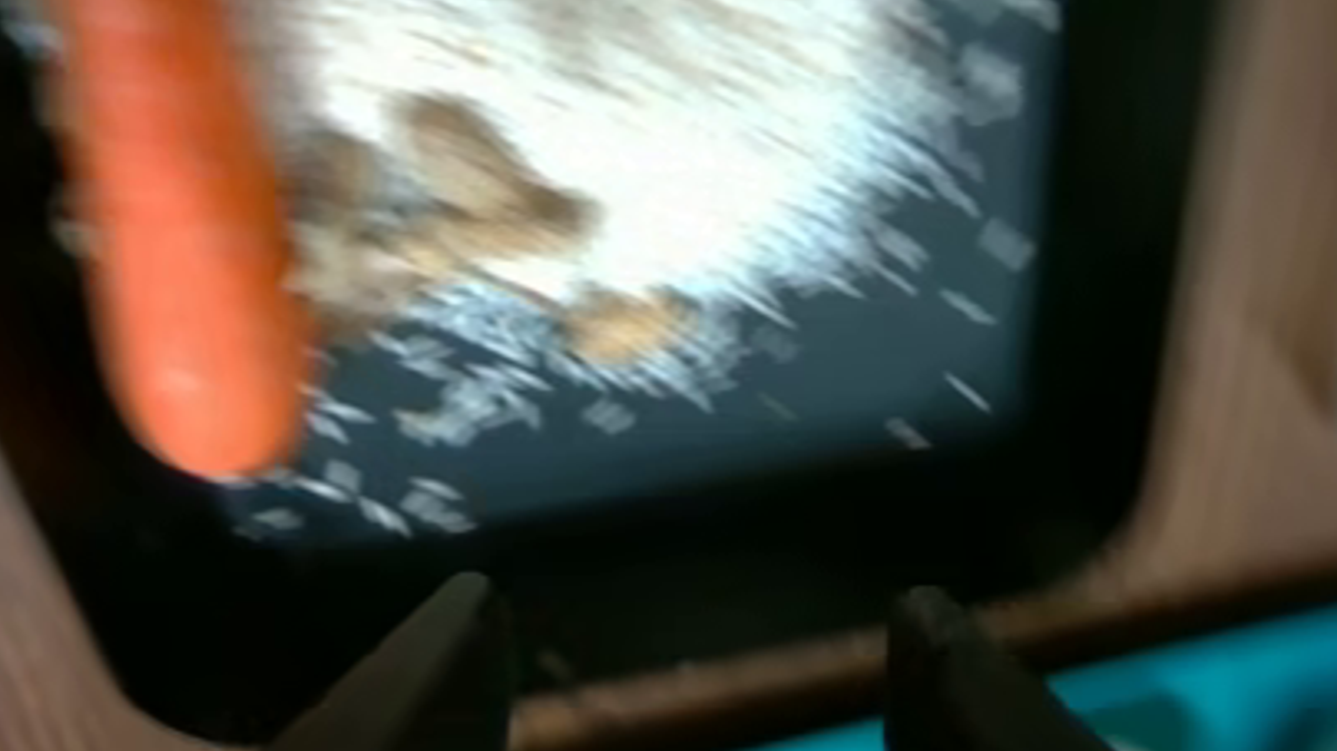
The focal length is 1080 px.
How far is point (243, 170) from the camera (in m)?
0.158
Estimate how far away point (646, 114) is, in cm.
17.6
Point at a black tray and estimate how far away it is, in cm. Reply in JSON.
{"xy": [723, 560], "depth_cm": 23.2}
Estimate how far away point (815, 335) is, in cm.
21.6
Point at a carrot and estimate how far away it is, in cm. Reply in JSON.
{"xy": [203, 322], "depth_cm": 16.1}
